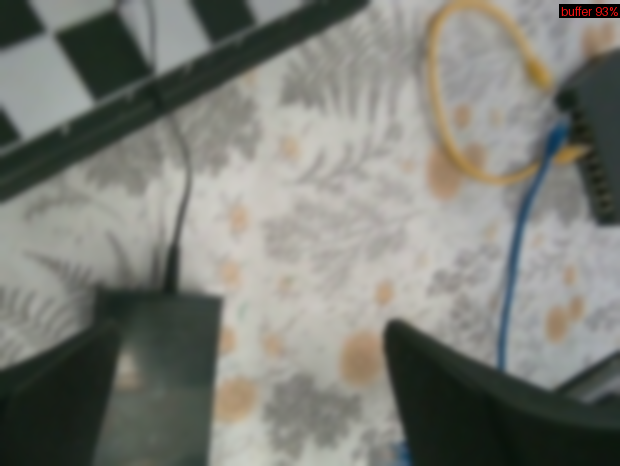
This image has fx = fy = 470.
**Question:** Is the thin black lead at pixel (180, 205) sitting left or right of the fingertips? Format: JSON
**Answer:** {"answer": "left"}

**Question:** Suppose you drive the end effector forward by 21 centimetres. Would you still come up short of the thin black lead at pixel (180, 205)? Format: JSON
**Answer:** {"answer": false}

